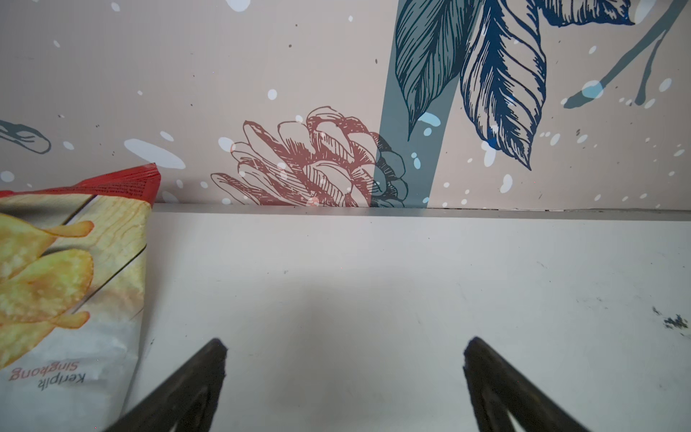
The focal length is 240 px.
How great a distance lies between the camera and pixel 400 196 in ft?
1.182

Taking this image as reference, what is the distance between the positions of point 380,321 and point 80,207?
0.259 meters

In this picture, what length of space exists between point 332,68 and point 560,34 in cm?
24.4

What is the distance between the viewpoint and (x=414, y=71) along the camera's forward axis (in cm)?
26.8

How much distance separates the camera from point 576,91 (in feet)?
0.953

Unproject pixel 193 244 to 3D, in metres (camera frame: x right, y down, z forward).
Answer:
(-0.163, 0.035, 0.264)

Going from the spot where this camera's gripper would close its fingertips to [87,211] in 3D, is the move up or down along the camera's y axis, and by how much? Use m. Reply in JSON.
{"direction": "up", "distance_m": 0.050}

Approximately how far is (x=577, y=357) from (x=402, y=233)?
0.181 metres

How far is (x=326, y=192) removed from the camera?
34.9 cm

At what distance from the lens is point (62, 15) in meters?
0.221

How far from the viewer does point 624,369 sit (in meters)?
0.201

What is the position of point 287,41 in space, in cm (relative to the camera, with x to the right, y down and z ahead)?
(-5.7, -15.9, 24.5)

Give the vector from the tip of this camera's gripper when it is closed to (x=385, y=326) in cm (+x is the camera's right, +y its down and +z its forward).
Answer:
(3.8, 4.5, 12.0)

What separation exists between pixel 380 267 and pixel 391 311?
4.6 centimetres

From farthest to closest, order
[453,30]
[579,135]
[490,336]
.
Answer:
[579,135] > [453,30] > [490,336]

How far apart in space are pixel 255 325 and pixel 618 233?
46.5 centimetres

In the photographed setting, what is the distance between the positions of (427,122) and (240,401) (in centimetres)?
31.6

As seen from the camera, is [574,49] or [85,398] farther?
[574,49]

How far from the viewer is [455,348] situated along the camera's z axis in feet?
0.671

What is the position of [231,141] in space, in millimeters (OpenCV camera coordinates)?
(-138, -80, 299)

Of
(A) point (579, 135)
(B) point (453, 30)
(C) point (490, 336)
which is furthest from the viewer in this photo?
(A) point (579, 135)

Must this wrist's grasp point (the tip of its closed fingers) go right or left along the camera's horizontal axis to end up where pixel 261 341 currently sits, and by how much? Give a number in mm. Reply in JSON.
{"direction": "left", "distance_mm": 67}

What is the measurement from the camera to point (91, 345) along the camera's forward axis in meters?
0.163

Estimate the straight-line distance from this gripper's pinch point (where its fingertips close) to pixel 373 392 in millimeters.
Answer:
114

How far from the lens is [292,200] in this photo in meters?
0.353

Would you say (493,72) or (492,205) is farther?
(492,205)

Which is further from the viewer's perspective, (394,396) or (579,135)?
(579,135)
